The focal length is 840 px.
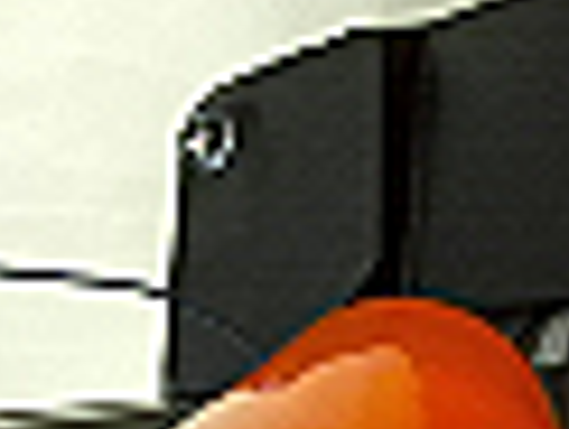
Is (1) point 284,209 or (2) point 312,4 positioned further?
(2) point 312,4

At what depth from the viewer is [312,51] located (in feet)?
2.227

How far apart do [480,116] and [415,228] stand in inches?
3.71

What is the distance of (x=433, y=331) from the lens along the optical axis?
187mm

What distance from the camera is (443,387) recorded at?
147 mm

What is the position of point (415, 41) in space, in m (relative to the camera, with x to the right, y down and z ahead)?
(0.101, -0.135, 0.648)

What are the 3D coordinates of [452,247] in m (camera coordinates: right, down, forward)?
(0.117, 0.023, 0.581)

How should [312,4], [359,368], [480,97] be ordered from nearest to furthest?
[359,368] < [480,97] < [312,4]

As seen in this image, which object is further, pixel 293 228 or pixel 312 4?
pixel 312 4

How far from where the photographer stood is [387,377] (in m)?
0.150

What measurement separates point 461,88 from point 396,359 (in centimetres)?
48.5

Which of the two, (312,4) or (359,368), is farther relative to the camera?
(312,4)

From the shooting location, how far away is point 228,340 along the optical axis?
2.191 feet

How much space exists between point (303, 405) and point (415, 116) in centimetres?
51.3

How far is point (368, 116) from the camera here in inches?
24.37

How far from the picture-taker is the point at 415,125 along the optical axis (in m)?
0.629

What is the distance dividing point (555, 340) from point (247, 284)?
0.331 meters

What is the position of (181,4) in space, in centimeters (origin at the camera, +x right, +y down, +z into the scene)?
(-13.9, -29.8, 124.2)

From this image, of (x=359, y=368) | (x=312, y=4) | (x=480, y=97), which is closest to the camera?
(x=359, y=368)

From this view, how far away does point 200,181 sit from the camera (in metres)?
0.739

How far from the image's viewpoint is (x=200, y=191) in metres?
0.737

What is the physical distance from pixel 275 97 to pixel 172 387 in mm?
247

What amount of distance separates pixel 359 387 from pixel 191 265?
0.588 m
